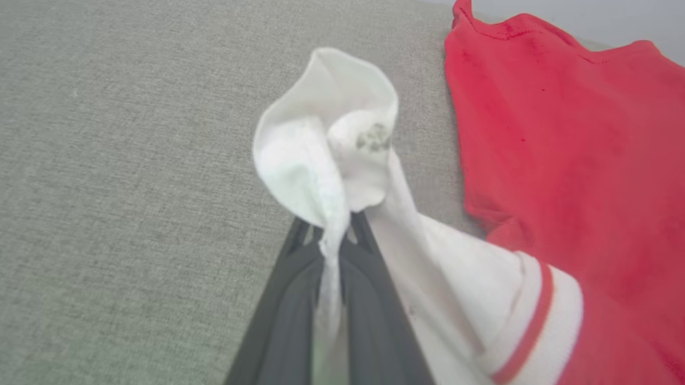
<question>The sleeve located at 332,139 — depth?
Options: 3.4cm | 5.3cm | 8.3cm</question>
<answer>8.3cm</answer>
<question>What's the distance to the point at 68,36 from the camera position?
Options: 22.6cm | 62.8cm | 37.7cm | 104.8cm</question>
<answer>22.6cm</answer>
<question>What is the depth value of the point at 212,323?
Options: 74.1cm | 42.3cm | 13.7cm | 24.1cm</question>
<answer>13.7cm</answer>
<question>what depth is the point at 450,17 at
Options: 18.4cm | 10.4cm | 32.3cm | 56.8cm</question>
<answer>32.3cm</answer>
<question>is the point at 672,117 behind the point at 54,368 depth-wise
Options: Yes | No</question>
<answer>Yes</answer>
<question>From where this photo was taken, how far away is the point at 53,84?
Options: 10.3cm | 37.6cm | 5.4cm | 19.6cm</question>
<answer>19.6cm</answer>
